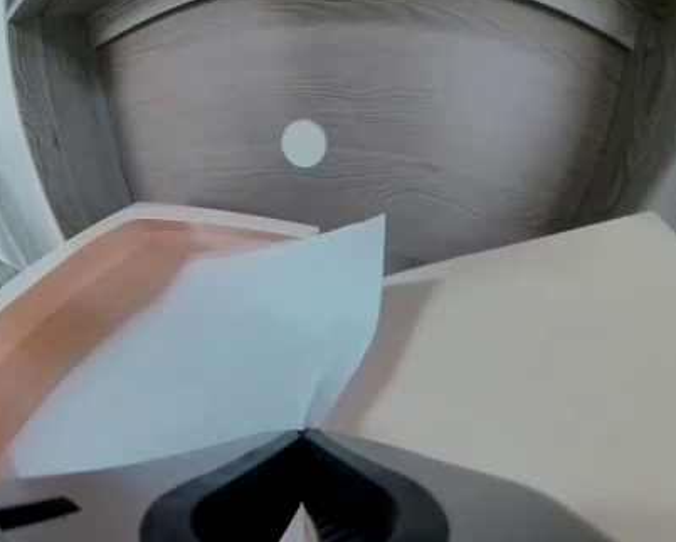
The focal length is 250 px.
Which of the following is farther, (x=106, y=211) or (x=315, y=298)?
(x=106, y=211)

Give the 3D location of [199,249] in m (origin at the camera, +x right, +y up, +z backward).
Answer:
(-0.136, 0.024, -0.230)

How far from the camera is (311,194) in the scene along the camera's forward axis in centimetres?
29.1

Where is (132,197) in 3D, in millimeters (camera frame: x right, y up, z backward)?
(-340, 136, -347)

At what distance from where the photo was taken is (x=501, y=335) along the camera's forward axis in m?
0.12

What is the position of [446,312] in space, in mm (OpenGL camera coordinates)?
(71, -25, -159)

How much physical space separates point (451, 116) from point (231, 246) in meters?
0.24

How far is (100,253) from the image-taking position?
0.578 feet

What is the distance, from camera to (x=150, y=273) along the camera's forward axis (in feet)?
0.70

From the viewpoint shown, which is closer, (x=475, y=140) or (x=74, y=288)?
(x=74, y=288)

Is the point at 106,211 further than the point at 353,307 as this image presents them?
Yes

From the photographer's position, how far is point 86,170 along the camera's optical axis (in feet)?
0.85

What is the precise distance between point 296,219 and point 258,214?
5.4 centimetres

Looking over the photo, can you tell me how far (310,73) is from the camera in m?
0.22

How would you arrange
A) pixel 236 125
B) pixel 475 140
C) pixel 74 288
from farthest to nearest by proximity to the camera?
1. pixel 236 125
2. pixel 475 140
3. pixel 74 288

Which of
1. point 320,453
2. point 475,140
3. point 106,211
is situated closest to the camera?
point 320,453

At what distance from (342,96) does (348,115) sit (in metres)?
0.02

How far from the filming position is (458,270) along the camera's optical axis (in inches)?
7.28

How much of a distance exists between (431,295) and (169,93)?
1.207ft

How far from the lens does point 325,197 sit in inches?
11.38

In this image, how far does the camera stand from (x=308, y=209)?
30.2cm

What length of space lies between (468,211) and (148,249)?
0.33m

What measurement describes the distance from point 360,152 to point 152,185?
314 millimetres
